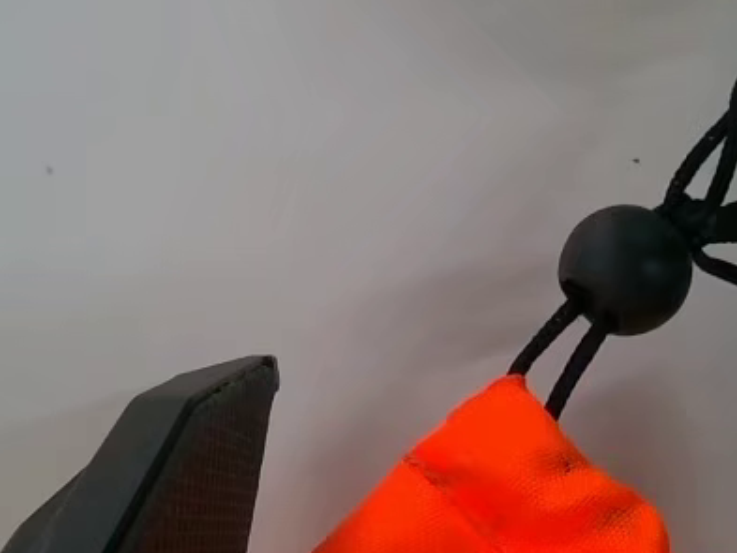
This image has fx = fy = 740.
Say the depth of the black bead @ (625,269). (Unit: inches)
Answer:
I'd estimate 3.7 inches.
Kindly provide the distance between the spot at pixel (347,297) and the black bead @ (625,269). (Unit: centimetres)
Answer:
It comes to 4.7 centimetres.
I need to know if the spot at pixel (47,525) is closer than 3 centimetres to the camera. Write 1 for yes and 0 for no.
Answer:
0
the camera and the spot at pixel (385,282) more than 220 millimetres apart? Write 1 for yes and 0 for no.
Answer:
0
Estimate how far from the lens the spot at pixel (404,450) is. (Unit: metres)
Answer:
Looks like 0.111 metres.
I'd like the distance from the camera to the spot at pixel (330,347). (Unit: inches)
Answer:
4.7 inches.
